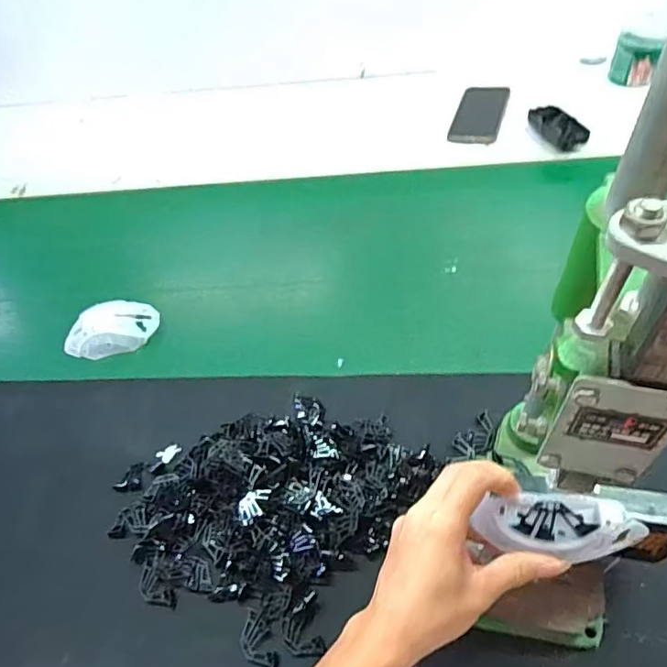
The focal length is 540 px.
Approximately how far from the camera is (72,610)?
0.47m

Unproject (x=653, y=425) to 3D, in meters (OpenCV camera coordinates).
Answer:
(0.146, 0.043, 0.244)

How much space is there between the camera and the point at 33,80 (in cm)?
138.8

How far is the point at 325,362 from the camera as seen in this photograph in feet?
2.03

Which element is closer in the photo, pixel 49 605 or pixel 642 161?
pixel 642 161

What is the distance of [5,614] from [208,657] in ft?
0.65

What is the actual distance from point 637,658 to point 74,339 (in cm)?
64.6

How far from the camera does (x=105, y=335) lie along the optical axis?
64.1cm

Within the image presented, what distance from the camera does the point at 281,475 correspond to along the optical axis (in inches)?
19.71

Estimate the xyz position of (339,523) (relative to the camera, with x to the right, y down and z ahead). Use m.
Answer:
(0.006, 0.173, 0.479)

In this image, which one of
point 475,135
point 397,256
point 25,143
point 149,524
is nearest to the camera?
point 149,524

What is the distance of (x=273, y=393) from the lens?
1.941ft

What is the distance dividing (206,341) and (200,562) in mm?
269

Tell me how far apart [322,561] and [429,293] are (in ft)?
1.14

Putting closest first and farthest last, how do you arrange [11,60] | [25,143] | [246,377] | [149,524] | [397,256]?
[149,524] → [246,377] → [397,256] → [25,143] → [11,60]

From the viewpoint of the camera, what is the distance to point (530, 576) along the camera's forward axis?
0.34 m

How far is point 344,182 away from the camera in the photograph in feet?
2.70

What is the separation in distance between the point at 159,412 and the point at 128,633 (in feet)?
0.73

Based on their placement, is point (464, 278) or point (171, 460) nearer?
point (171, 460)

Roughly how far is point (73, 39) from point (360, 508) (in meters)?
1.51

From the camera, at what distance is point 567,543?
1.113 ft

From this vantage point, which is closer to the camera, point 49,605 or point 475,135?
point 49,605

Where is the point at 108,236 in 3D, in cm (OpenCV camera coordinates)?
(-38.3, -16.0, 93.8)
